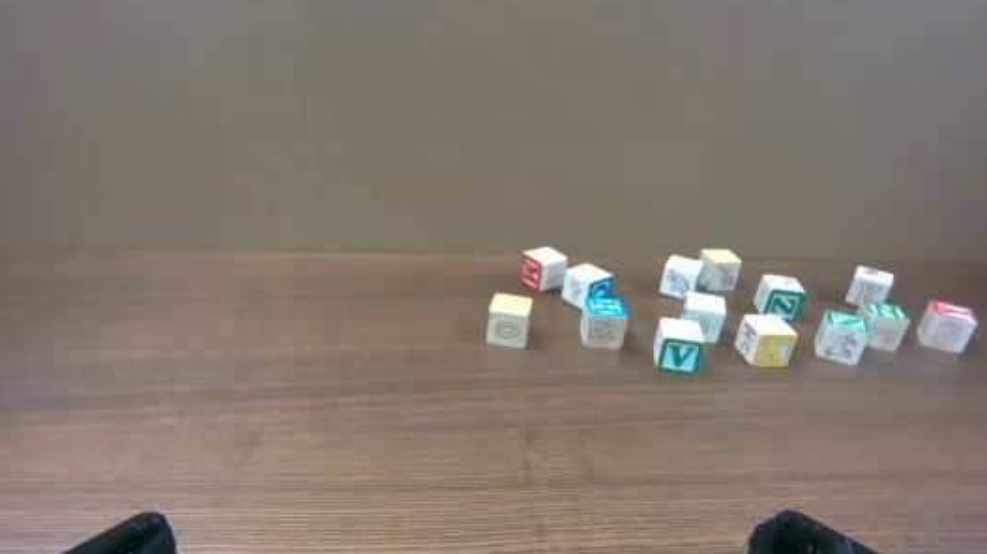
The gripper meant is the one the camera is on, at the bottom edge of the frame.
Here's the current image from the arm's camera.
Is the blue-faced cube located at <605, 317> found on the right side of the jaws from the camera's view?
Yep

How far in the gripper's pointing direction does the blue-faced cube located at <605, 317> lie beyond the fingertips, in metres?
0.353 metres

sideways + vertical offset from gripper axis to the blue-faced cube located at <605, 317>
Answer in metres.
Right: 0.101 metres, then down: 0.126 metres

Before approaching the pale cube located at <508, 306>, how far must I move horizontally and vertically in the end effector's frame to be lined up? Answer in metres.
Right: 0.026 metres, then down: 0.120 metres

